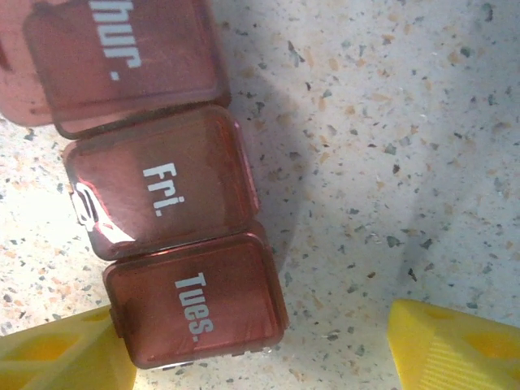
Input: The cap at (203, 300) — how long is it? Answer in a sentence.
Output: Taking its longest dimension, the cap at (203, 300) measures about 41mm.
